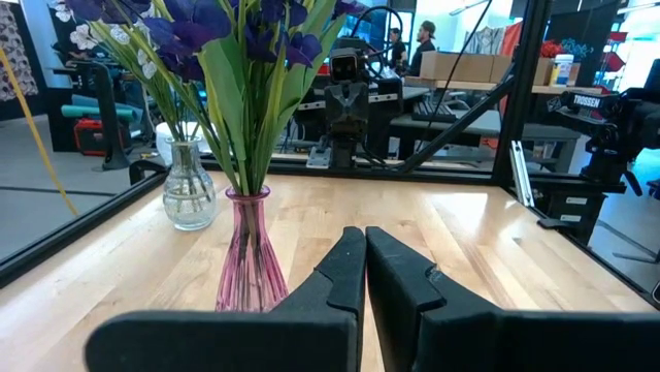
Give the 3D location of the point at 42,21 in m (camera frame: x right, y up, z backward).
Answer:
(-3.294, 1.910, -3.767)

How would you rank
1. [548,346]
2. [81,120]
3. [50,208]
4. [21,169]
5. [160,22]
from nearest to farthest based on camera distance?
[548,346] → [160,22] → [50,208] → [21,169] → [81,120]

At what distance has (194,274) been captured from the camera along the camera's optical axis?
1.276 ft

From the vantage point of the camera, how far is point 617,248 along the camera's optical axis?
224.3cm

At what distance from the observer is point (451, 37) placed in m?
3.962

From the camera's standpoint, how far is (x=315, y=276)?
0.232 feet

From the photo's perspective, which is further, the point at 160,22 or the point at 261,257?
the point at 261,257

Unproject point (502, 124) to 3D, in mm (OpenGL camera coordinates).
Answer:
(375, 143, -733)

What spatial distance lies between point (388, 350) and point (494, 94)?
74.0 centimetres

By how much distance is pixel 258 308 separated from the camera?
280 millimetres

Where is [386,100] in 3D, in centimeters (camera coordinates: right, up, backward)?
(9.4, 15.4, -58.3)

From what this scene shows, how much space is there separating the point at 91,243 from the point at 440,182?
0.647m

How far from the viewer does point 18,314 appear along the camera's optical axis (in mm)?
317

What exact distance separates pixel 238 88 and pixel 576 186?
0.766m

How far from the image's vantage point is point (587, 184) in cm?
70.0

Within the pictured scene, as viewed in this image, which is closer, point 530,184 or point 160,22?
point 160,22

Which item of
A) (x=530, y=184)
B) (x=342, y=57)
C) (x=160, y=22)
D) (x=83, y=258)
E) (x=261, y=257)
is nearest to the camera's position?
(x=160, y=22)

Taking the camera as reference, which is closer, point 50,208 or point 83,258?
point 83,258

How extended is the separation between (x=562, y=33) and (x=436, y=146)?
9.240 ft

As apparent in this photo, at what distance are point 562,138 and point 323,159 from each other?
2.442 m

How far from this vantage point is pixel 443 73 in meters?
2.327

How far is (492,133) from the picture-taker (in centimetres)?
100.6

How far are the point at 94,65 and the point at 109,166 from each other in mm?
1077
